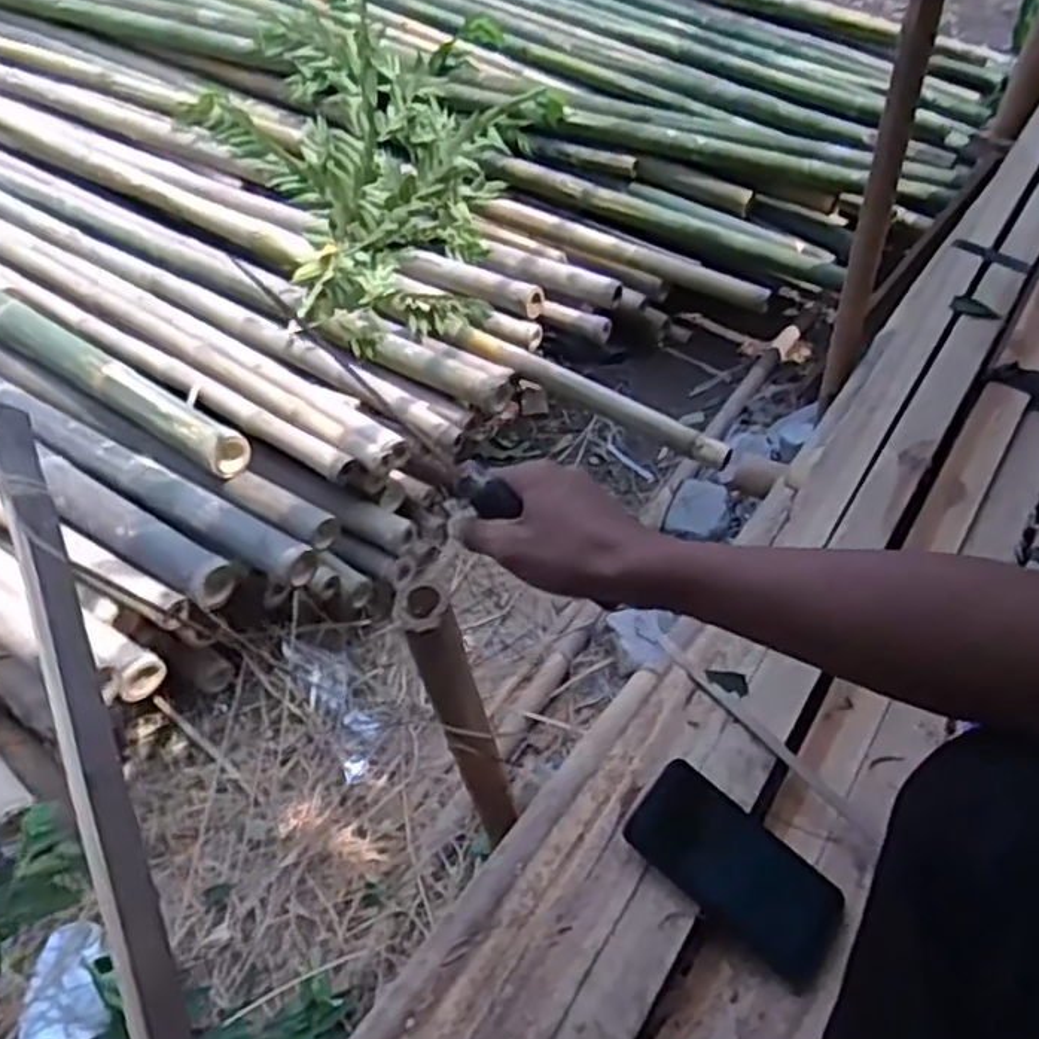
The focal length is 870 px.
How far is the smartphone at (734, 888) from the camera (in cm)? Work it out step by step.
Opposite edges: (645, 793), (828, 950)
True span across the line of sight ≈ 18.9 cm
Span in the image = √((828 − 645)² + (950 − 793)²) = 241 px
Distance = focal length × true span ÷ span in the image = 870 × 18.9 ÷ 241 = 68.2 cm
